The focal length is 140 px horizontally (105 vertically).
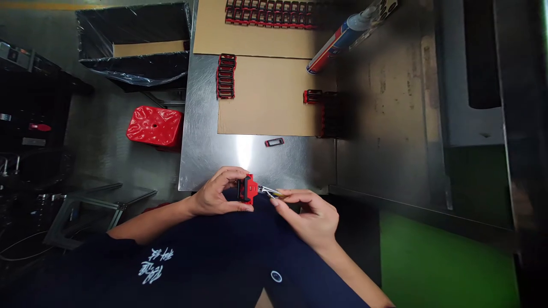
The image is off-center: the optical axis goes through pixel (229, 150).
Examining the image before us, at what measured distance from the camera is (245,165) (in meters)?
0.496

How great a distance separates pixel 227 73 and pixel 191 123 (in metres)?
0.277

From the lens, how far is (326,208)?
20.1cm

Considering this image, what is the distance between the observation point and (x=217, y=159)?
497mm

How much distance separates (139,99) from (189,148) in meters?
1.187

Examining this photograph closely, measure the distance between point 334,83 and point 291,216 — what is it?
0.637 m

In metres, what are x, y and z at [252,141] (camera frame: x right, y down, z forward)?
(0.085, -0.046, 0.500)

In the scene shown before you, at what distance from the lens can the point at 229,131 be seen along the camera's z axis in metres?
0.502

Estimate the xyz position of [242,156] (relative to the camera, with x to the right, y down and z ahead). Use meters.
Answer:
(0.049, 0.026, 0.499)

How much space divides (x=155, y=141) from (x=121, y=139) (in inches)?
29.93

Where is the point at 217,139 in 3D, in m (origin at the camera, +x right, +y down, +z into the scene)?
(-0.041, -0.055, 0.499)

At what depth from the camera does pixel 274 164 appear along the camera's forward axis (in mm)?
500

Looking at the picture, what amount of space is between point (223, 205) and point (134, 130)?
91.2 centimetres

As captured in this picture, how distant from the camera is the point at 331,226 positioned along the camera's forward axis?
198 mm

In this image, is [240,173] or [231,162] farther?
[231,162]

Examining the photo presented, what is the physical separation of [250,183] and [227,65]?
1.866 ft

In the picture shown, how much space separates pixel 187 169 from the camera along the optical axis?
1.652ft

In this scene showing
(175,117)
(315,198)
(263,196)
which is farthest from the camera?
(175,117)

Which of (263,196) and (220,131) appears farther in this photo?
(220,131)

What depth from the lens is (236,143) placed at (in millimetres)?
501

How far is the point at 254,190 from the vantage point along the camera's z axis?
22.8 centimetres

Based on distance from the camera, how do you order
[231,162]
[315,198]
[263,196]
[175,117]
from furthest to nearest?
[175,117] > [231,162] > [263,196] > [315,198]

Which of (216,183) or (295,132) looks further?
(295,132)
